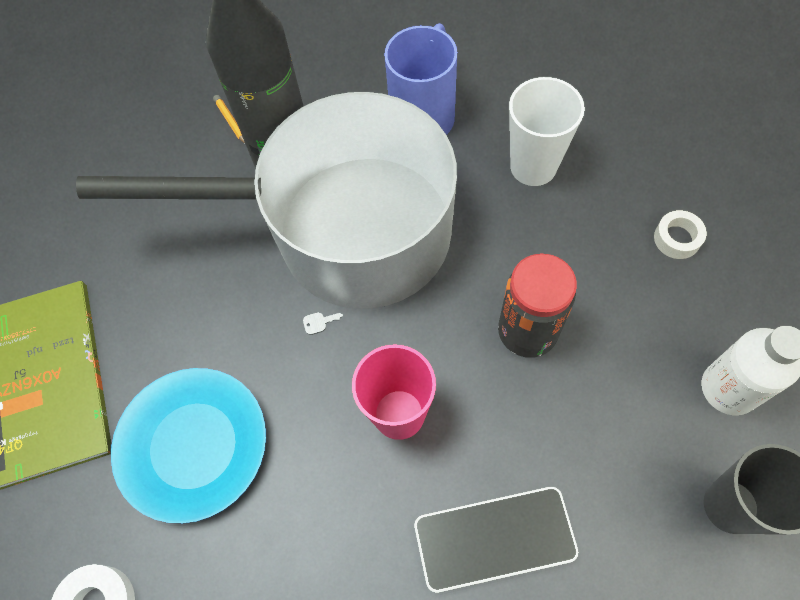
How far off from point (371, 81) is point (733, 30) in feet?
1.516

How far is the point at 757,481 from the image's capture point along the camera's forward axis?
0.652 metres

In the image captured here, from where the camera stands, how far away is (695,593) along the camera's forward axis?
0.642 m

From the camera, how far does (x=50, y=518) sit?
0.694m

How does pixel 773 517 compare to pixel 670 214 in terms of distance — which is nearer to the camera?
pixel 773 517

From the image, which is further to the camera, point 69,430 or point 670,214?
point 670,214

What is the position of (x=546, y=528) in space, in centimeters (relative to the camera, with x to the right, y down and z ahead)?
(13.6, 21.2, 66.2)

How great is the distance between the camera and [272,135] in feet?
2.383

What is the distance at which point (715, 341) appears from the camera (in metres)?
0.737

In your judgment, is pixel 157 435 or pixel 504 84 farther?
pixel 504 84

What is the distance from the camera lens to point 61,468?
0.713 meters

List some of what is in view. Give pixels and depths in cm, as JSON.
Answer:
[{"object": "key", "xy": [318, 322], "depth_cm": 76.2}, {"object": "mug", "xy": [421, 63], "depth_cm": 83.5}]

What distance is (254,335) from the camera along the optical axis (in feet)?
2.502

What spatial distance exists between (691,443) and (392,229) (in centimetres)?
38.1

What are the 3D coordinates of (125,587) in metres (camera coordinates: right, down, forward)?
(-0.249, 0.261, 0.649)

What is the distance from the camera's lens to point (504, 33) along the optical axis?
0.917m

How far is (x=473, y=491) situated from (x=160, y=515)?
298mm

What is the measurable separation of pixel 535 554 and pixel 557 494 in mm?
59
